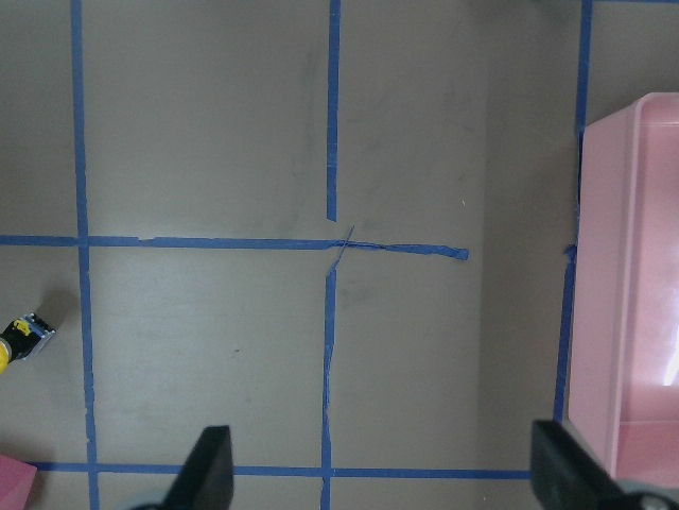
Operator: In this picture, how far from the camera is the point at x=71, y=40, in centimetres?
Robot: approximately 45.7 cm
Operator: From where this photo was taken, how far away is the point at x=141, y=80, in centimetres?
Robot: approximately 46.2 cm
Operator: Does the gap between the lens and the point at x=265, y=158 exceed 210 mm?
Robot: yes
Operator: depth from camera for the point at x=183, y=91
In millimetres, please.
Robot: approximately 463 mm
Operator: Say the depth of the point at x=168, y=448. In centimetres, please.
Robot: approximately 50.8 cm
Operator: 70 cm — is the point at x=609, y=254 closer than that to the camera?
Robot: yes
